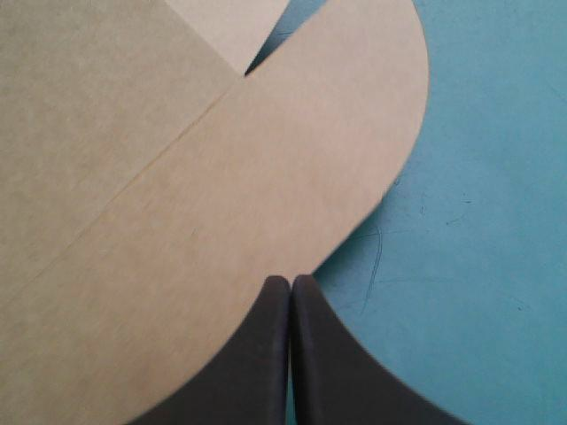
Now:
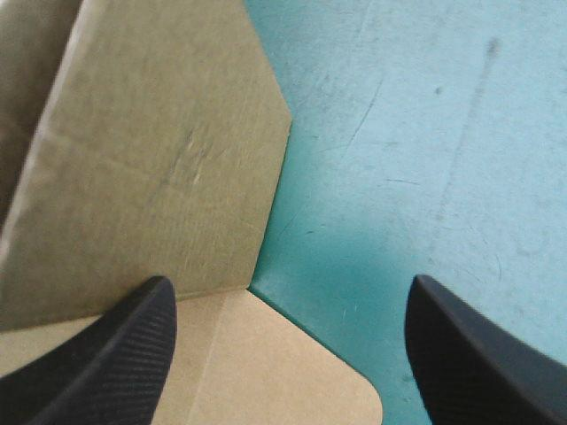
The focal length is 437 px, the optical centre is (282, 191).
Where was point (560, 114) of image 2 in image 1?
out of view
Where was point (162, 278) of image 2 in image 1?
on the gripper
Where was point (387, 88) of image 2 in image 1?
out of view
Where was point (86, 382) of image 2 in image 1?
on the gripper
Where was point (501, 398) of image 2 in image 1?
on the gripper
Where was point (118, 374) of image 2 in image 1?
on the gripper
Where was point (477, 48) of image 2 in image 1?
out of view
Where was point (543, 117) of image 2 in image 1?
out of view
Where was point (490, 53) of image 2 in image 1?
out of view
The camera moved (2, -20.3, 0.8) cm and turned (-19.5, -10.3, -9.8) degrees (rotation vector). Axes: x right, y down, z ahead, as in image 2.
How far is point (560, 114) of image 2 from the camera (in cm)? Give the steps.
Same point in image 1: out of view, so can't triangulate
Depth by eye ≈ 23.7 cm
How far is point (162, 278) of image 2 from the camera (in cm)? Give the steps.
Same point in image 1: it moves with the camera, so can't triangulate
Depth by eye ≈ 11.5 cm
